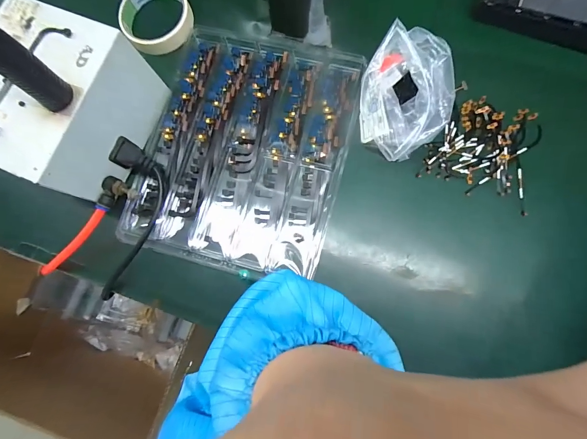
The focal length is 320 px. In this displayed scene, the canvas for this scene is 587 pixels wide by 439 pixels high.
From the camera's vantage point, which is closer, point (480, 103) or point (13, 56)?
point (13, 56)

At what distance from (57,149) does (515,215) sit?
44.8 centimetres

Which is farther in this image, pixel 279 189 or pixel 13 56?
pixel 279 189

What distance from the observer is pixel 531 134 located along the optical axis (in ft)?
1.118

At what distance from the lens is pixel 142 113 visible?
35.0 centimetres

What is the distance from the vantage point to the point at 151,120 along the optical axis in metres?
0.365

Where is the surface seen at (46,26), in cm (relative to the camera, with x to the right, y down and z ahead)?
(-22.7, -17.8, 29.2)

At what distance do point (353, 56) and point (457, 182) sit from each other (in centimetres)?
19.1

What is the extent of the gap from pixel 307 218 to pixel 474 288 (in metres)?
0.186

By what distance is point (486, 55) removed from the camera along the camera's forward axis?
0.374m

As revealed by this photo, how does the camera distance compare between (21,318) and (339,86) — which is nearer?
(339,86)

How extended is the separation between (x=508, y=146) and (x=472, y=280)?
0.151 meters

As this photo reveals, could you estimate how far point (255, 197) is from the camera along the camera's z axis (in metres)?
0.357

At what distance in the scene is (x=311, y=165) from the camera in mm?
355

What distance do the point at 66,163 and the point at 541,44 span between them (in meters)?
0.516

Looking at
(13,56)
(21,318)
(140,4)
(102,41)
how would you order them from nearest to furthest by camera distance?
1. (13,56)
2. (102,41)
3. (140,4)
4. (21,318)

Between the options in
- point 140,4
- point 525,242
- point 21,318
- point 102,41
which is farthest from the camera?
point 21,318

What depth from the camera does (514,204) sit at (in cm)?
33.6

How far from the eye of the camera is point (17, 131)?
0.283 meters

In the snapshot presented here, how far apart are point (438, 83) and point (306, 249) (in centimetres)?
20.4

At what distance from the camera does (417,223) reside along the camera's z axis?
0.344 m

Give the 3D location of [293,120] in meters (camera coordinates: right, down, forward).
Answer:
(0.000, -0.115, 0.369)

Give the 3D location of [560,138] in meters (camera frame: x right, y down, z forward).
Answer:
(0.285, -0.087, 0.339)
